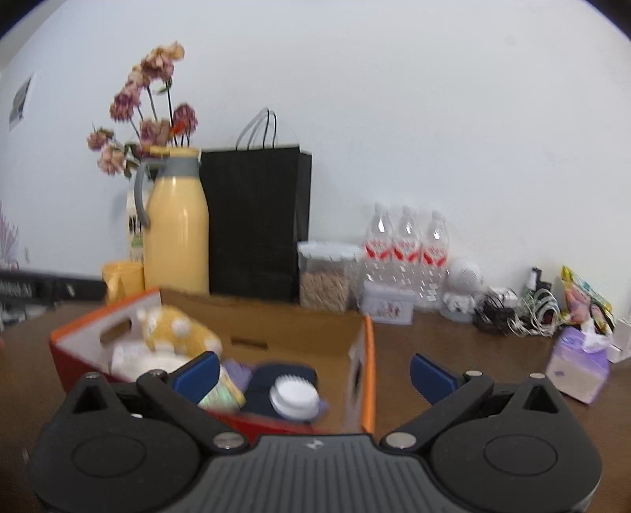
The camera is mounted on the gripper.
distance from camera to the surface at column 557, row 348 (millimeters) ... 316
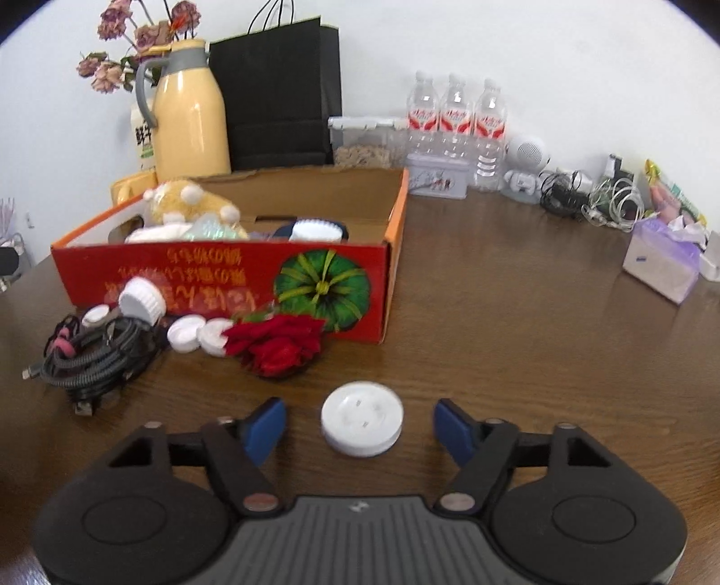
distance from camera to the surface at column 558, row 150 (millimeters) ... 522
